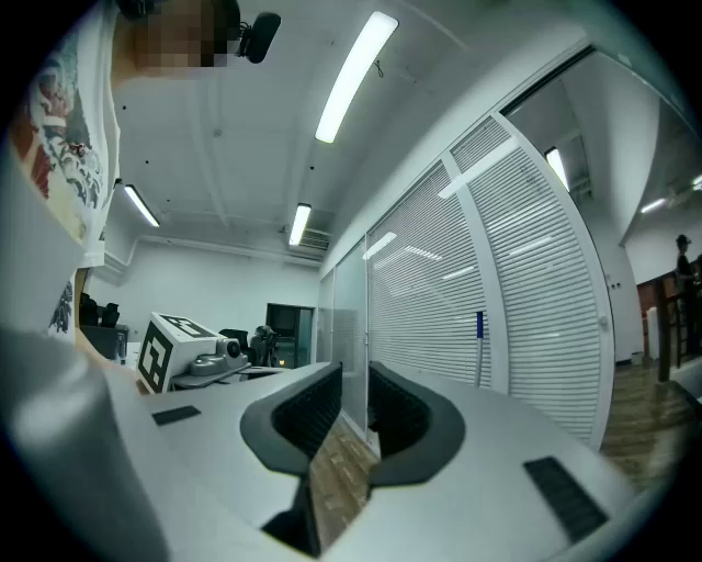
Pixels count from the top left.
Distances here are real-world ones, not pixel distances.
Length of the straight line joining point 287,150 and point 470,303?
9.7 feet.
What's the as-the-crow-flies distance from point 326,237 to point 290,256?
3.3 feet.
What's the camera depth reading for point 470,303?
2.6 feet.
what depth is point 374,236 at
6.2 feet.
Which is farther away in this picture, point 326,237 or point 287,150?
Point 326,237.
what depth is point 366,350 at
5.6 feet.
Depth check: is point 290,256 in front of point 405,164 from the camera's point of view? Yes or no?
No.
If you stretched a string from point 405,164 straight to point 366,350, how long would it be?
6.5 feet.
